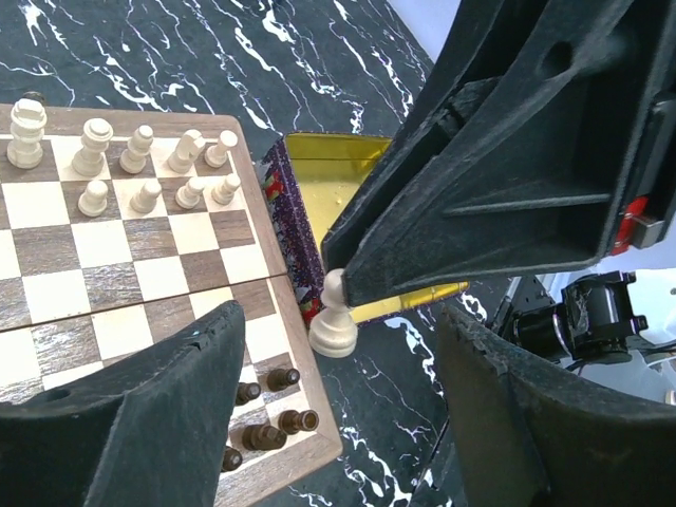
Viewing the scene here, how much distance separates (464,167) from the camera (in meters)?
0.119

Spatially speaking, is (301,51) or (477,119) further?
(301,51)

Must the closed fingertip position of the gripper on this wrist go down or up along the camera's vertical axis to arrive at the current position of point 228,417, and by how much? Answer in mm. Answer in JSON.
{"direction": "down", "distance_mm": 27}

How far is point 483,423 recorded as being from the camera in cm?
9.7

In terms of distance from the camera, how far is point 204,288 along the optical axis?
1.052 feet

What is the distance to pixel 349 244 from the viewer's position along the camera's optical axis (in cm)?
14.1

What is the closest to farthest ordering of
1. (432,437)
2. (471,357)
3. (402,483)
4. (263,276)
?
(471,357) < (263,276) < (402,483) < (432,437)

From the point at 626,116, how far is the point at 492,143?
35 millimetres

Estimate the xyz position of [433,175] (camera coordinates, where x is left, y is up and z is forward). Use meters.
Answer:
(-0.026, 0.021, 0.122)

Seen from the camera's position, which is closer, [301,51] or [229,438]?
[229,438]

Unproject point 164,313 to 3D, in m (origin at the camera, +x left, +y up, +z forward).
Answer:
(0.113, -0.039, 0.299)

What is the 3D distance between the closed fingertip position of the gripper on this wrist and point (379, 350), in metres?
0.288

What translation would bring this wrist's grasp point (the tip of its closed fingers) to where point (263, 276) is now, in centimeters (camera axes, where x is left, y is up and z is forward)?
(5.7, 0.2, 20.1)

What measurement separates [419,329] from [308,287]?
157 mm

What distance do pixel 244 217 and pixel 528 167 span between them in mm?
263

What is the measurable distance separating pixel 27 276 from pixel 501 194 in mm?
262

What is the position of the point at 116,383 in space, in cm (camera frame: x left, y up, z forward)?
(3.9, -2.3, 8.1)

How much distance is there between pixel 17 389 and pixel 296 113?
13.28 inches

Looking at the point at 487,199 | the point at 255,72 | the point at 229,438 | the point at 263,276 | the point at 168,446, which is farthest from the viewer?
the point at 255,72

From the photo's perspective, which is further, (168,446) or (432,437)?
(432,437)

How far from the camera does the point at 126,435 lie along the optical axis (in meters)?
0.068

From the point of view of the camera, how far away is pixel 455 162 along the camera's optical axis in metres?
0.119

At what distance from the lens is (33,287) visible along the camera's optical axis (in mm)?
261

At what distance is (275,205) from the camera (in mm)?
389

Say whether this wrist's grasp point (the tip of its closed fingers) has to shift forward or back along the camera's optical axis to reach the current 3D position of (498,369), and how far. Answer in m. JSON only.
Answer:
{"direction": "back", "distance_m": 0.060}

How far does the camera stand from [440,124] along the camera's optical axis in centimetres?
13.2

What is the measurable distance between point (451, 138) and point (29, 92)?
0.322 meters
